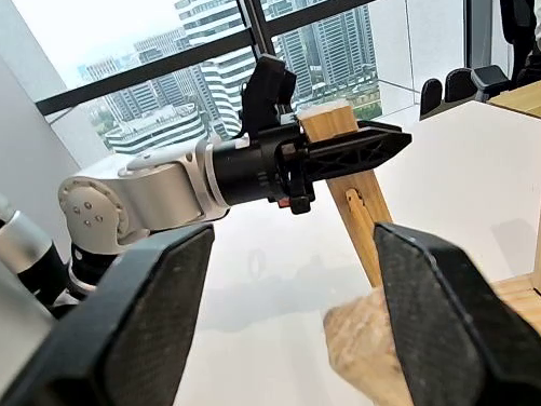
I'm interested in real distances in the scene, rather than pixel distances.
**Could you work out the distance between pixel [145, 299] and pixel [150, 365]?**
1.4 centimetres

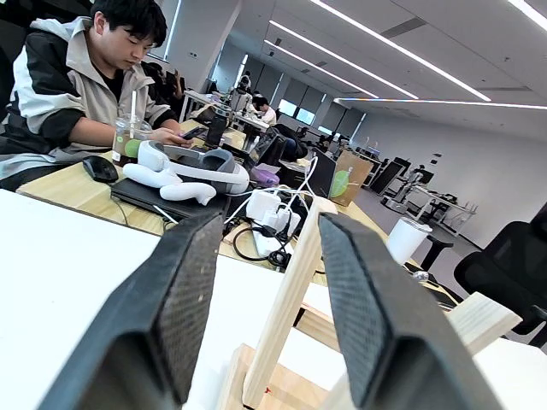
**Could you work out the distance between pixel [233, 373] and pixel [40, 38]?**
107.8 centimetres

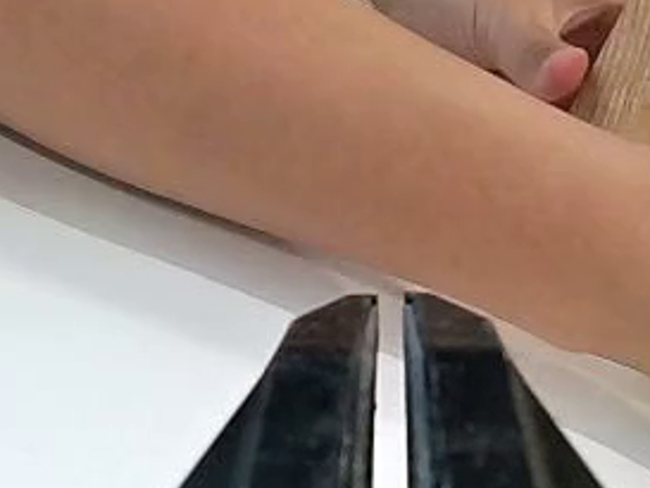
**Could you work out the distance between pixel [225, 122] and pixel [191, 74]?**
1.3 centimetres

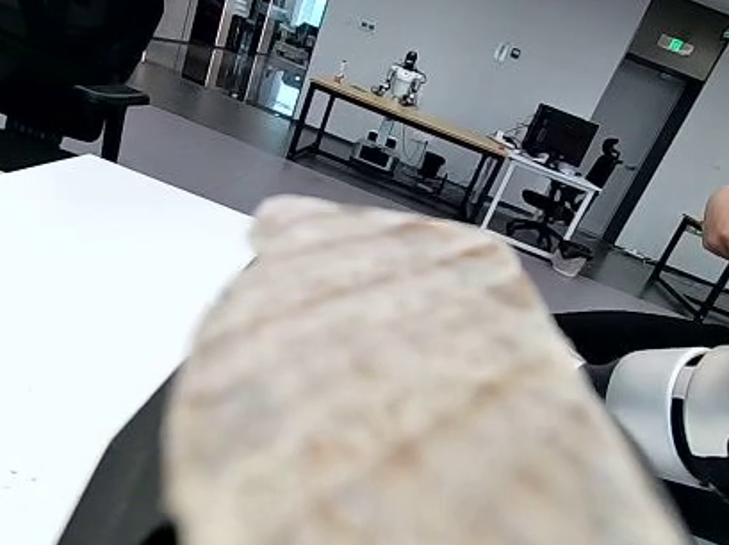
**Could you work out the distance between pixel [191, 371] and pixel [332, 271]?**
2.9 centimetres

